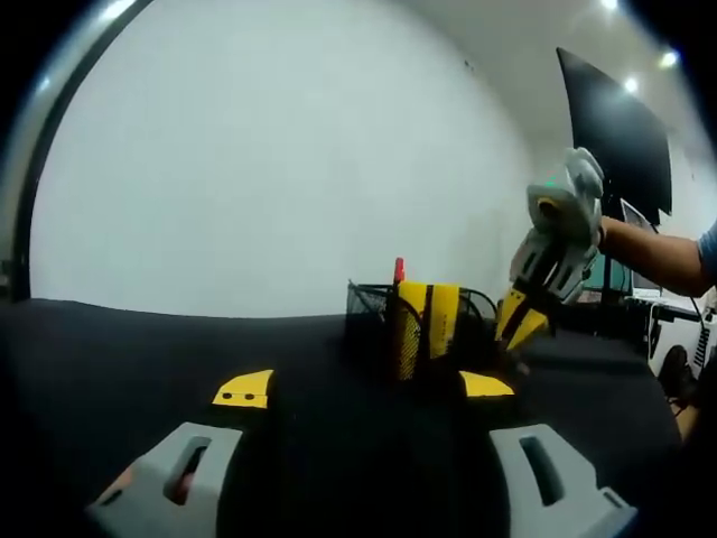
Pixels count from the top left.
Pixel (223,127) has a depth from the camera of 37.3cm.
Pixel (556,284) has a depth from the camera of 16.2cm.
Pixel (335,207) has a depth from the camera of 56.0cm.
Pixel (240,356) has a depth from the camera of 24.9cm.
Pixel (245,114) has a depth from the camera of 39.8cm.
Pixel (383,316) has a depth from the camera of 25.5cm.
